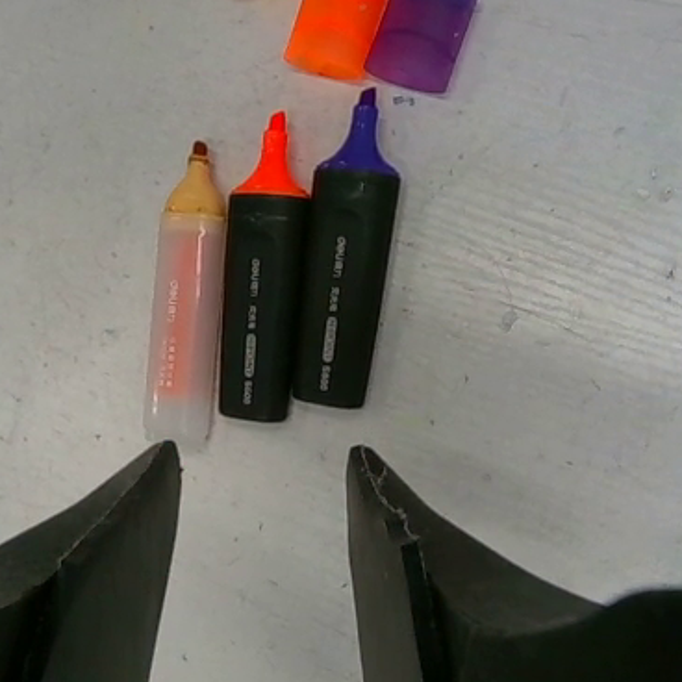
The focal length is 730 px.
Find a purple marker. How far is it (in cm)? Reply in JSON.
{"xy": [354, 186], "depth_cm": 21.9}
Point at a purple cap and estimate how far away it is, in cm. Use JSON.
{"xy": [432, 2], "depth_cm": 21.3}
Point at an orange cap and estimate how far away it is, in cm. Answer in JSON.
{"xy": [341, 6], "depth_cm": 22.2}
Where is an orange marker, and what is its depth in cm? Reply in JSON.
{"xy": [186, 312], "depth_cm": 24.1}
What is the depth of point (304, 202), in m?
0.230
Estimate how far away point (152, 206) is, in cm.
26.0
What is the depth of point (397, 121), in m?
0.231
